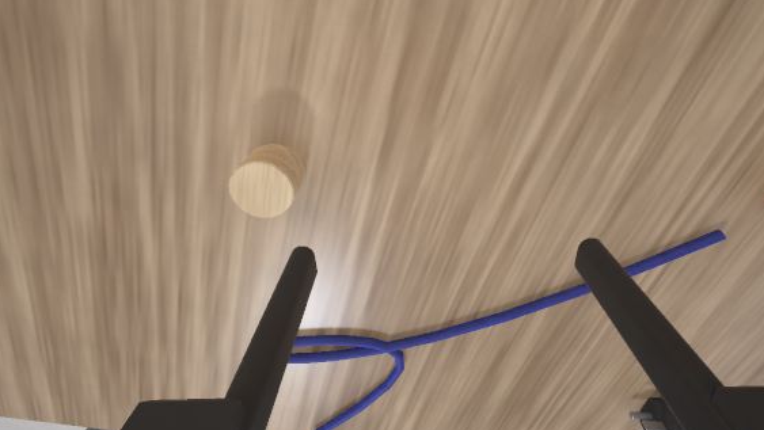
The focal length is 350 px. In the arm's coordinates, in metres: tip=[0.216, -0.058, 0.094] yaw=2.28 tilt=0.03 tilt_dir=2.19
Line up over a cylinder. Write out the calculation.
Cylinder: at (268, 181)
Going straight down, the gripper lands at: (421, 147)
Error right in the picture ≈ -0.073 m
Error up in the picture ≈ -0.005 m
Picture right, in the arm's axes = (cos(yaw), sin(yaw)) = (cos(2.28), sin(2.28)) = (-0.651, 0.759)
Picture up, in the arm's axes = (-sin(yaw), cos(yaw)) = (-0.759, -0.651)
Move = error right * picture right + error up * picture up = -0.073 * (-0.651, 0.759) + (-0.005) * (-0.759, -0.651) = (0.051, -0.052) m
Target = tip + move = (0.216, -0.058) + (0.051, -0.052) = (0.267, -0.110) m
Length of the move = sqrt(0.051^2 + (-0.052)^2) = 0.073 m
Lined up to begin with (within 0.02 m)? 0.073 >= 0.02, so no
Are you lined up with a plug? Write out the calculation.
Plug: at (662, 426)
Going straight down, the gripper lands at: (421, 147)
Error right in the picture ≈ 0.173 m
Error up in the picture ≈ -0.218 m
Picture right, in the arm's axes = (cos(yaw), sin(yaw)) = (cos(2.28), sin(2.28)) = (-0.651, 0.759)
Picture up, in the arm's axes = (-sin(yaw), cos(yaw)) = (-0.759, -0.651)
Move = error right * picture right + error up * picture up = 0.173 * (-0.651, 0.759) + (-0.218) * (-0.759, -0.651) = (0.053, 0.273) m
Target = tip + move = (0.216, -0.058) + (0.053, 0.273) = (0.269, 0.215) m
Length of the move = sqrt(0.053^2 + 0.273^2) = 0.278 m
Lined up (within 0.02 m)? 0.278 >= 0.02, so no
